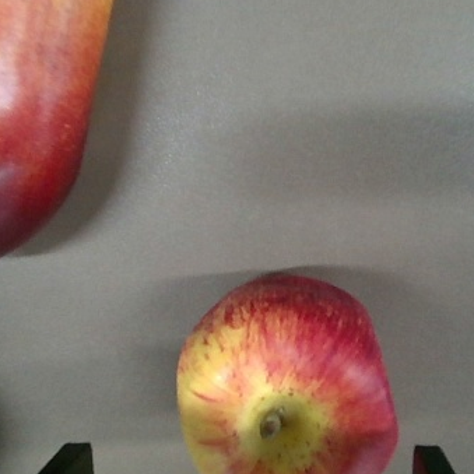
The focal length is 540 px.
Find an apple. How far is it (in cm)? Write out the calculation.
Position in the image: (285, 395)
Opposite edges: (181, 419), (386, 371)
Apparent span = √((386 - 181)² + (419 - 371)²) = 211 px
Actual span ≈ 6.1 cm
Depth = focal length · actual span / apparent span = 540 · 6.1 / 211 = 15.6 cm
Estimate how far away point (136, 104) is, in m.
0.193
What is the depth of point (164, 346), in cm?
21.3
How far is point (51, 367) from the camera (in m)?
0.214
